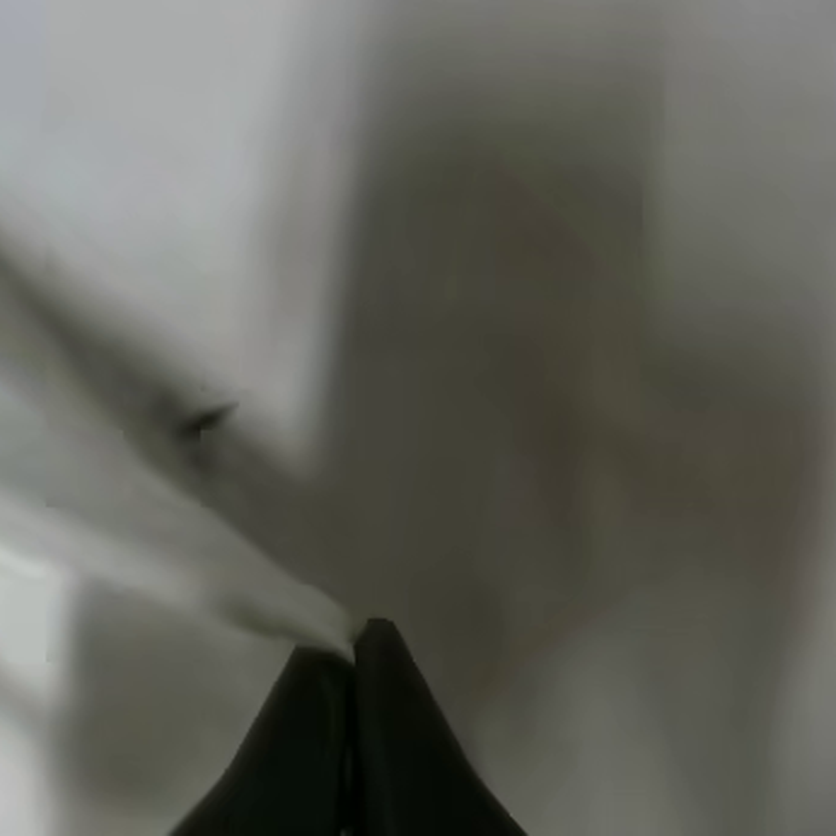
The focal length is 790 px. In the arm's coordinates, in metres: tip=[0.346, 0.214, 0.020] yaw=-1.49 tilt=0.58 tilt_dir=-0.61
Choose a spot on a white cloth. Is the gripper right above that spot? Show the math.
White cloth: pixel (66, 489)
Going straight down, the gripper lands at: (274, 622)
Gap right in the picture: about -0.030 m
Gap up in the picture: about 0.022 m
Picture right, in the arm's axes = (cos(yaw), sin(yaw)) = (cos(-1.49), sin(-1.49)) = (0.081, -0.997)
Picture up, in the arm's axes = (-sin(yaw), cos(yaw)) = (0.997, 0.081)
Move = gap right * picture right + gap up * picture up = -0.030 * (0.081, -0.997) + 0.022 * (0.997, 0.081) = (0.020, 0.032) m
Goal = tip + move = (0.346, 0.214) + (0.020, 0.032) = (0.366, 0.246) m
Length of the move = sqrt(0.020^2 + 0.032^2) = 0.038 m
Lined up (within 0.02 m)? 0.038 >= 0.02, so no
